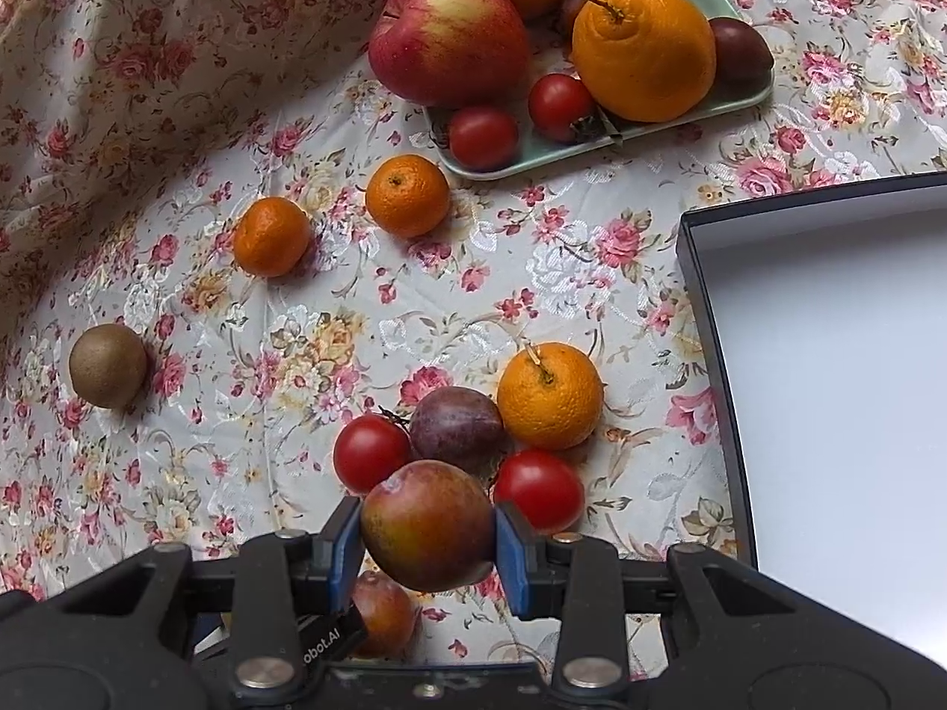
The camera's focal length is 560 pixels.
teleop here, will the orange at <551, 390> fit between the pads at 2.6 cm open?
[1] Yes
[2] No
[2] No

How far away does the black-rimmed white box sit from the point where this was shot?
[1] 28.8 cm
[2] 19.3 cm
[2] 19.3 cm

